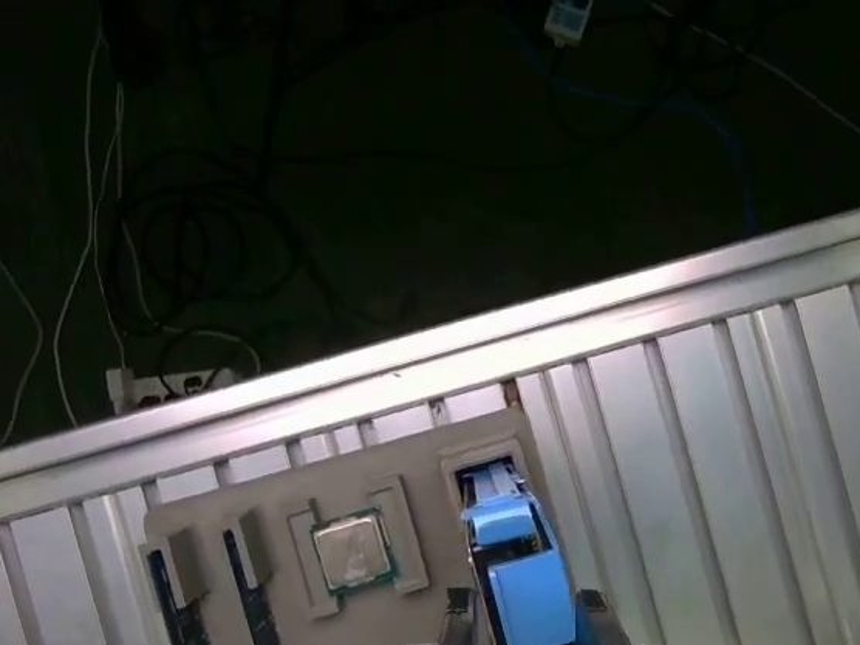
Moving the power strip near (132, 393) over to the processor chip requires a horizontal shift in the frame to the right.
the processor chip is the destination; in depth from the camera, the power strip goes closer
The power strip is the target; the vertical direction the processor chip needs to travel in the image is up.
